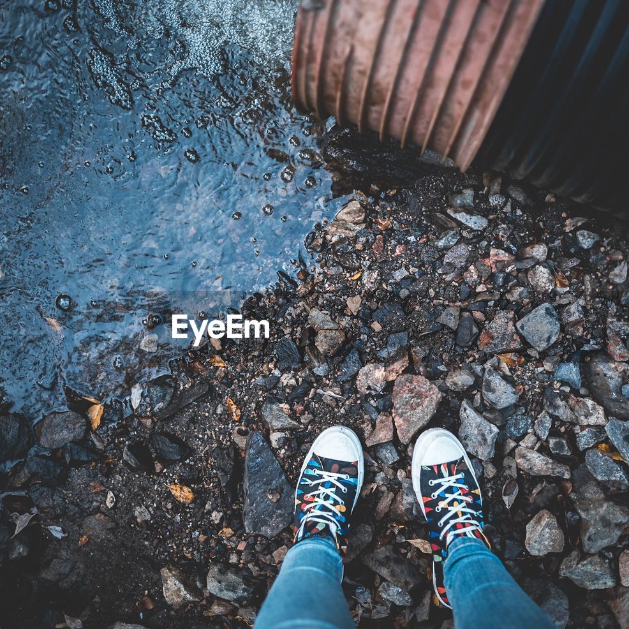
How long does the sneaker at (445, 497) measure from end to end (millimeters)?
around 255 mm
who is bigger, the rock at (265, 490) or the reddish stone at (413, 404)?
I think the rock.
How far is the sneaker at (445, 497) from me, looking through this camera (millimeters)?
Looks like 790 mm.
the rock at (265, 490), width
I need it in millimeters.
Around 70 mm, I'd say.
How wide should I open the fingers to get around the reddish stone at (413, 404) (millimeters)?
Probably around 66 mm.
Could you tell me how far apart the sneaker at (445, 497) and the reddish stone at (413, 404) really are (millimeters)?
About 136 mm, straight-line.
